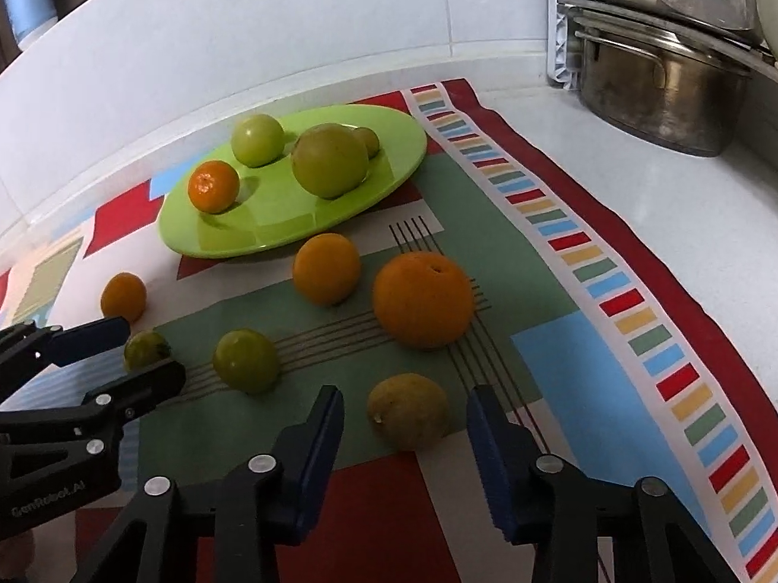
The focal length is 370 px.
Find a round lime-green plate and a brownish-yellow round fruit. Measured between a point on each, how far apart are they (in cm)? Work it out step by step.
Round lime-green plate: at (275, 213), depth ≈ 23.6 cm
Brownish-yellow round fruit: at (407, 408), depth ≈ 11.6 cm
Gap across the image ≈ 12.9 cm
Depth gap = 23.6 - 11.6 = 12.0 cm
Distance = √(gap across the image² + depth gap²) = √(12.9² + 12.0²) = 17.6 cm
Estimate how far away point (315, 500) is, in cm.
7.4
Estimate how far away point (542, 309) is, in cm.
16.3
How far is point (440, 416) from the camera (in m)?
0.12
